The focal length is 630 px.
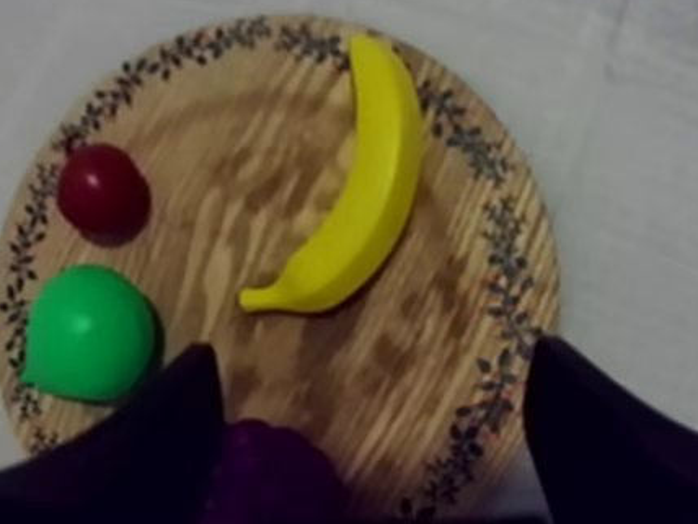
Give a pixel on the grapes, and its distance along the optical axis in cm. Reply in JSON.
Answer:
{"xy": [265, 485], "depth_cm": 26.1}

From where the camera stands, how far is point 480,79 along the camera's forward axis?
1.142ft

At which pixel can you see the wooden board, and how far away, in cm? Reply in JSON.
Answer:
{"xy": [470, 142], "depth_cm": 33.9}

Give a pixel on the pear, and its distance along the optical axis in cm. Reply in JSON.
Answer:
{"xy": [87, 332], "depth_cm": 28.9}

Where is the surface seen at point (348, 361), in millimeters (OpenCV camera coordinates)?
(0, 51, 325)

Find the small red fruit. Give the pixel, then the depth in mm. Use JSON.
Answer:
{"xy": [101, 190], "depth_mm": 322}

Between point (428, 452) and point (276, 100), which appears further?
point (276, 100)

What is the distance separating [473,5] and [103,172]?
0.786 feet

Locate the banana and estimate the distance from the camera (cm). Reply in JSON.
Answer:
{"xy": [385, 167], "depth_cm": 30.9}

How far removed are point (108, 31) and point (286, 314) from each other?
0.25 metres

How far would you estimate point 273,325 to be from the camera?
0.34 meters

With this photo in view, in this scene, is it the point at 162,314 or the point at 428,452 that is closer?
the point at 428,452

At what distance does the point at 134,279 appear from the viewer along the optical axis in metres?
0.35

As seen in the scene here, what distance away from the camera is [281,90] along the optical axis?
1.205 feet

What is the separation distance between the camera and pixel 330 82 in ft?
1.19

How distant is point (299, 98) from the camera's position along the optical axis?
36.5 centimetres

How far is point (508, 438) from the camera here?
0.960 feet

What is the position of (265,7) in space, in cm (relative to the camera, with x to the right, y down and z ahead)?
(-5.6, -16.6, 38.8)

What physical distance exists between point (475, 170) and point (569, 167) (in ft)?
0.17

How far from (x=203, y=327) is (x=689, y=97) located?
0.31 meters

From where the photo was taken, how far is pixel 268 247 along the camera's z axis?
34.7 centimetres
